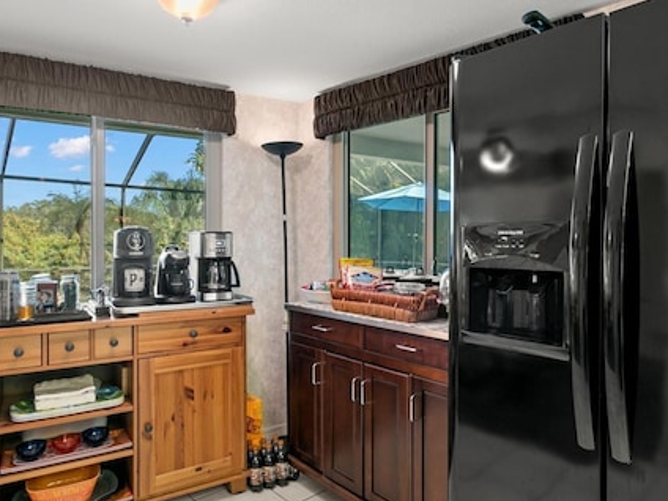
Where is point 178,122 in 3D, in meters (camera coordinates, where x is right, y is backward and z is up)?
(-0.94, -2.99, 0.77)

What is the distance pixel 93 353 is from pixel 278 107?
204 cm

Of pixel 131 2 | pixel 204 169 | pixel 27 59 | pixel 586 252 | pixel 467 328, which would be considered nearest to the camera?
pixel 586 252

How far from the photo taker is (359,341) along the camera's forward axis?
247 centimetres

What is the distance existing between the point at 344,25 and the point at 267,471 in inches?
91.9

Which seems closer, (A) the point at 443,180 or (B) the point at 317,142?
(A) the point at 443,180

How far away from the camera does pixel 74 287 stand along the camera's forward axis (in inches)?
93.8

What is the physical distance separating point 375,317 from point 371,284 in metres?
0.27

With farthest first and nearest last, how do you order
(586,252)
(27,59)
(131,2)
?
1. (27,59)
2. (131,2)
3. (586,252)

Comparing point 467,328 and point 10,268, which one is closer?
point 467,328

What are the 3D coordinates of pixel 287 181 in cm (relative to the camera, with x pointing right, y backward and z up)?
(-33, -356, 49)

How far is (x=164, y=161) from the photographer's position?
3.11m

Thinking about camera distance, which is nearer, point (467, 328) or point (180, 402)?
point (467, 328)

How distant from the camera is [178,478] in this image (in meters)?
2.50

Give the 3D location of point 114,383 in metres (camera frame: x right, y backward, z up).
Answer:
(-1.18, -2.66, -0.72)

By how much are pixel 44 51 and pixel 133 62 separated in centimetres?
43

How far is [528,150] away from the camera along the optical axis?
1218 mm

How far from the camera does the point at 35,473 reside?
2.15 metres

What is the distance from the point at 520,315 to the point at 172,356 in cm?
177

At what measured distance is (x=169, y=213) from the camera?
312 centimetres

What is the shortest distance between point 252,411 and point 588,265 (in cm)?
240

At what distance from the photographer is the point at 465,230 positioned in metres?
1.36

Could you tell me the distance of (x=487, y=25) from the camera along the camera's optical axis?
91.7 inches
